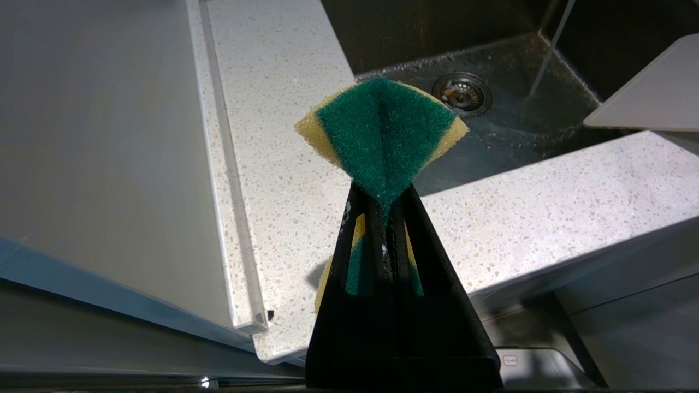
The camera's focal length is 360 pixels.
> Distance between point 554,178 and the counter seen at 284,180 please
Roughly 0.277 metres in a straight line.
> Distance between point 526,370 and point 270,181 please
Roughly 0.732 metres in a straight line.
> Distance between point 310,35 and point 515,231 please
Roughly 0.352 metres in a straight line.
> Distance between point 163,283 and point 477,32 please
Roughly 0.756 metres in a straight line.
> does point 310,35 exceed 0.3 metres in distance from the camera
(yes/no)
yes
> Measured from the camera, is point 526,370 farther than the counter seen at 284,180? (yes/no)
yes
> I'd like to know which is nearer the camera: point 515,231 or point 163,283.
Closer: point 163,283
